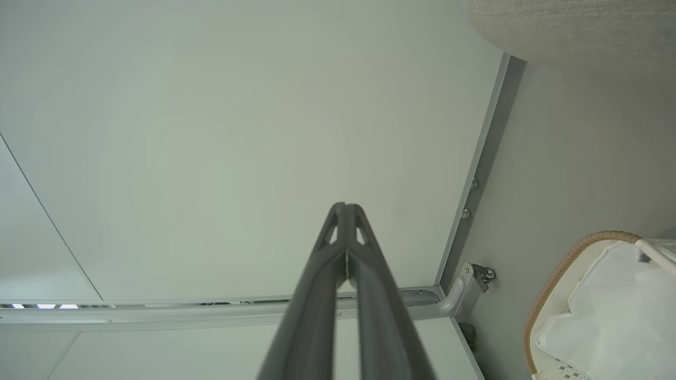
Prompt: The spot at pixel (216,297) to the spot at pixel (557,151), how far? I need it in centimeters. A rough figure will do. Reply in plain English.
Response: 105 cm

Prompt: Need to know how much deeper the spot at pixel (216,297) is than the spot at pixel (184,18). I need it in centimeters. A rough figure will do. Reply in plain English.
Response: The spot at pixel (216,297) is farther by 39 cm.

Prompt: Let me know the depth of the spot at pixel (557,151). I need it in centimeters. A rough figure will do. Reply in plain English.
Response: The spot at pixel (557,151) sits about 52 cm away.

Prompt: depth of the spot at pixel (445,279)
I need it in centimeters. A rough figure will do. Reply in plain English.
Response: Depth: 98 cm.

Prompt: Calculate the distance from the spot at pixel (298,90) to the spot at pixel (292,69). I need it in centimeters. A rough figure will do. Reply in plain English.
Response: roughly 5 cm

